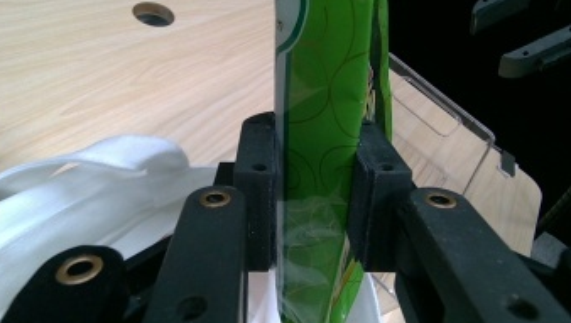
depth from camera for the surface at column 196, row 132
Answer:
357 mm
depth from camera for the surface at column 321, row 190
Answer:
94 mm
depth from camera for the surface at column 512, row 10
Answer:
241 mm
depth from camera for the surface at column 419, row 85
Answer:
428 mm
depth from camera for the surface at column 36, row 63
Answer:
336 mm
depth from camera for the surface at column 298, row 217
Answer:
98 mm
